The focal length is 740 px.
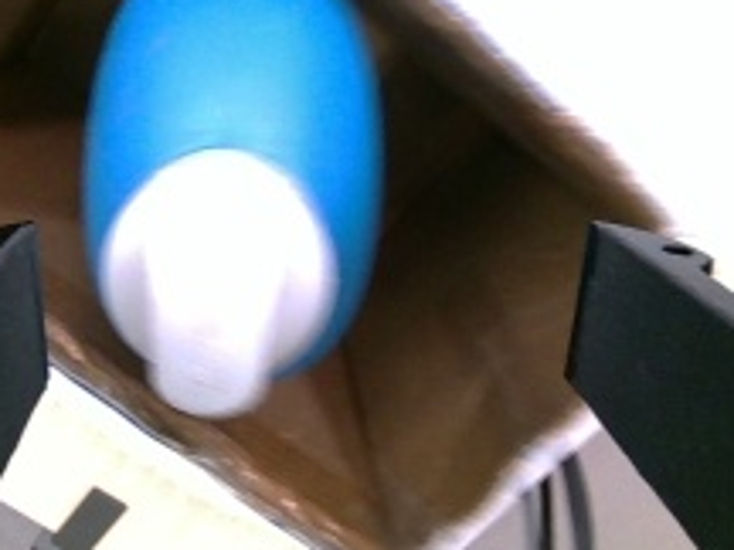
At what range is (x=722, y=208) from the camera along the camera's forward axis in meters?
0.328

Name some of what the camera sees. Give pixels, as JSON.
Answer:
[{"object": "blue bottle", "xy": [239, 164]}]

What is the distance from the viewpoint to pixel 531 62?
29.3cm

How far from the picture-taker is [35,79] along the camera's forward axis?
248mm

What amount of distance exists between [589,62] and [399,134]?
0.250ft

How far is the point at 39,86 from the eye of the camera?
24.6 centimetres

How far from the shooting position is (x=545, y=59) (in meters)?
0.293

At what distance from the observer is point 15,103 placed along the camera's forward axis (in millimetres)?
216

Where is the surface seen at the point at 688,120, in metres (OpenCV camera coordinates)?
(0.123, -0.061, 0.311)

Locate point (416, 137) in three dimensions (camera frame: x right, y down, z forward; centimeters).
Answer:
(1.8, -5.4, 29.5)

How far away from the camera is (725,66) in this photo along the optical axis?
0.998 feet

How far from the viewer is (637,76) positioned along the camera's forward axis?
11.84 inches
